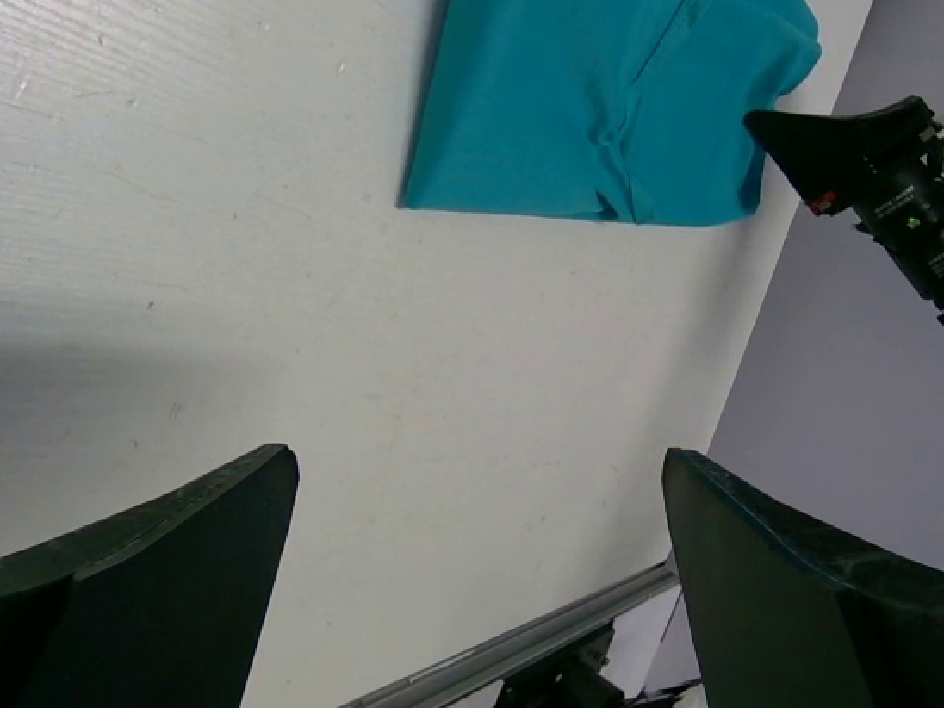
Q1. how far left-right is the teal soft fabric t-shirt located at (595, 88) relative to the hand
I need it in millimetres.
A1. right 56 millimetres

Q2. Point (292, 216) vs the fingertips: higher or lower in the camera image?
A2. higher

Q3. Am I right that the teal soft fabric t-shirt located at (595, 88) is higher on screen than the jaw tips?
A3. yes

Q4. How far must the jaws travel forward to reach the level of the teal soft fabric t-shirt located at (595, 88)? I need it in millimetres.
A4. 288 millimetres

